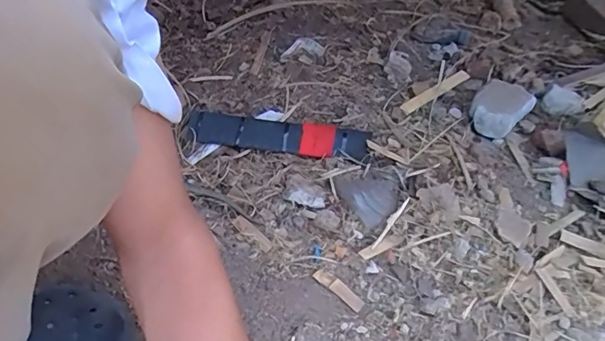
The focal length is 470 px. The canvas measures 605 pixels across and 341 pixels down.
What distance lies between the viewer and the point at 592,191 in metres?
0.705

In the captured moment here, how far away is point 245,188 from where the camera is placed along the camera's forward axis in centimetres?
66.6

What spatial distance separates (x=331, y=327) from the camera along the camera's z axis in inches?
21.12

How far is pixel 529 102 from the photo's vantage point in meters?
0.803

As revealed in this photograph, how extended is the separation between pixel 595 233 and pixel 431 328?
28.9cm

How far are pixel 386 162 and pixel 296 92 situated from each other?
0.239 meters

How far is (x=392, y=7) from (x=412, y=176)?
1.852ft

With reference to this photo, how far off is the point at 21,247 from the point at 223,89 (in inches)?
26.96

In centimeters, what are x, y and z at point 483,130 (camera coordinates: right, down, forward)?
(29.9, -6.7, 77.9)

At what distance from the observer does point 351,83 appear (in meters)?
0.880

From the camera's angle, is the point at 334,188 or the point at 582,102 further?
the point at 582,102

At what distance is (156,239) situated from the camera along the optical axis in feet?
1.161

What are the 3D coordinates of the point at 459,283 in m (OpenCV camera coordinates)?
(0.194, 0.139, 0.584)

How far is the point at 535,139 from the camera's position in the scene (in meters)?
0.790

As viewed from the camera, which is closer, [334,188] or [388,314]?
[388,314]

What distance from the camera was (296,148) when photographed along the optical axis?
716 mm

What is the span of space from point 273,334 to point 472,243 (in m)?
0.284

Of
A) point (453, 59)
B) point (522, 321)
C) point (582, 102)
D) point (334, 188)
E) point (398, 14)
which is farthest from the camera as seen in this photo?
point (398, 14)

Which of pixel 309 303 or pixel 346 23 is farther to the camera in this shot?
pixel 346 23

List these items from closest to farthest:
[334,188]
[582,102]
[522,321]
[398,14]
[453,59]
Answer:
1. [522,321]
2. [334,188]
3. [582,102]
4. [453,59]
5. [398,14]

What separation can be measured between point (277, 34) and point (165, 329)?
74.3 centimetres

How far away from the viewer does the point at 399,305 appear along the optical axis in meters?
0.560

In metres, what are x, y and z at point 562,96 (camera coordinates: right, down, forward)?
(0.462, -0.131, 0.839)
